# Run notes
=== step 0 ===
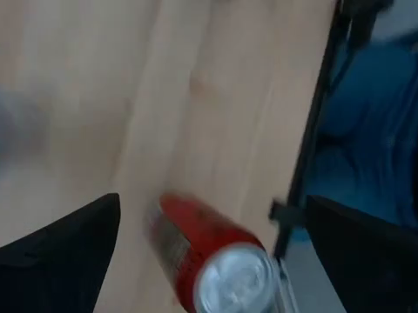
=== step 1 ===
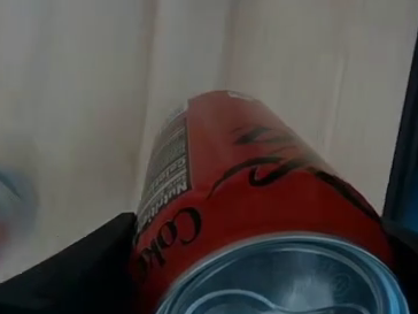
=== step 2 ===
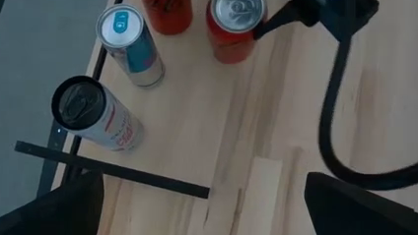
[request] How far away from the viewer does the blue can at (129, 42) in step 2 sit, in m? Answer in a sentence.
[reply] Its depth is about 0.334 metres.
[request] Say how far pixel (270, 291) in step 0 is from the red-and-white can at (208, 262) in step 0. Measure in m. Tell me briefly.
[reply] 0.051 metres
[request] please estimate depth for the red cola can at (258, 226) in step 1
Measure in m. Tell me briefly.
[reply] About 0.070 metres from the camera.
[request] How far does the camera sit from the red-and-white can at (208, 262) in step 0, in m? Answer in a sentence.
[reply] Its depth is about 0.163 metres.
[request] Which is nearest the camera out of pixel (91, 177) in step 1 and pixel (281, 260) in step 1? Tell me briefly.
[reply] Pixel (281, 260) in step 1, it seems.
